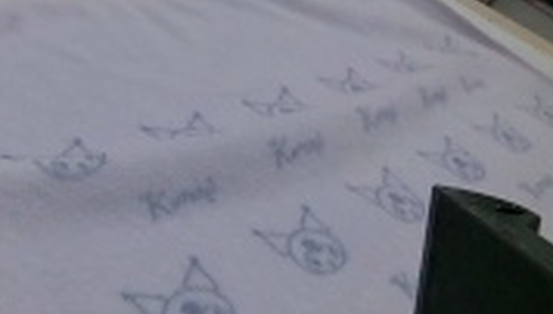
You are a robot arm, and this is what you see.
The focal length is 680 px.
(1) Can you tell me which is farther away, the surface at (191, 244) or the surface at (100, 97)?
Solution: The surface at (100, 97)
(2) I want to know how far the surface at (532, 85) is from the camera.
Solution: Around 416mm
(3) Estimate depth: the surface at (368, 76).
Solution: Around 343mm
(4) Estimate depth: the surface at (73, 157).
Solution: Around 204mm
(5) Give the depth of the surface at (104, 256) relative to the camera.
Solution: Around 177mm
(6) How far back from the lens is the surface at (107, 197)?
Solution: Around 196mm
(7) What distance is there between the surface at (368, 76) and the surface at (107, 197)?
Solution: Around 180mm
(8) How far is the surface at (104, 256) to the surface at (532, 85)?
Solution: Around 309mm
